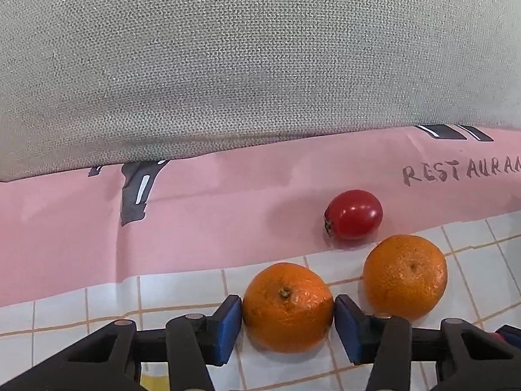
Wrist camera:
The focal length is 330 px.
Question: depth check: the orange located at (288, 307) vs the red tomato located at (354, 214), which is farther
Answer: the red tomato

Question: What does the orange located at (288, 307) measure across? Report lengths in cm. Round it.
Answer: 4 cm

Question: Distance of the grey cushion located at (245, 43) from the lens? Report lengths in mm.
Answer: 212 mm

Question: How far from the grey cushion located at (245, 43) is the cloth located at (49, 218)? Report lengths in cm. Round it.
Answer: 20 cm

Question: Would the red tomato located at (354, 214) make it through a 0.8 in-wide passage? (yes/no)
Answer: no

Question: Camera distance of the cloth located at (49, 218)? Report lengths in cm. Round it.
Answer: 19 cm

